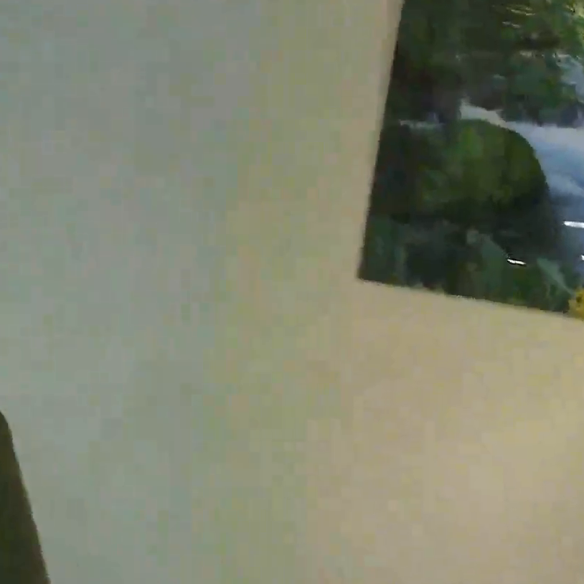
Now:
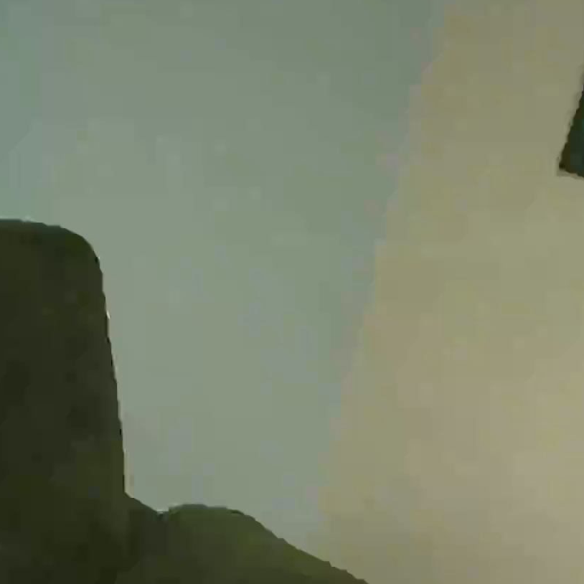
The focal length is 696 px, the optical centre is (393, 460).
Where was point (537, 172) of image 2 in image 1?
[340, 283]
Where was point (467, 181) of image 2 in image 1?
[281, 296]
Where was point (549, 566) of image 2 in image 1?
out of view
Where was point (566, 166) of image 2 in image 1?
[364, 275]
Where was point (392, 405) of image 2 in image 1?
[243, 502]
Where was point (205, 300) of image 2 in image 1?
[61, 433]
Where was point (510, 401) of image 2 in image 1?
[350, 481]
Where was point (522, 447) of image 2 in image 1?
[368, 519]
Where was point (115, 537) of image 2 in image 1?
out of view
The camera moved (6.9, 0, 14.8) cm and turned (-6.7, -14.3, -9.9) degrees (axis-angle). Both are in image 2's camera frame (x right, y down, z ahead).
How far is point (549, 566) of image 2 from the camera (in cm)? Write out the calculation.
In image 1: out of view, so can't triangulate
Estimated depth ~ 145.9 cm
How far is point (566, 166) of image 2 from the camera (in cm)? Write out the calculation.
In image 1: (364, 275)
Lens distortion: too large to triangulate
Estimated depth ~ 127.7 cm
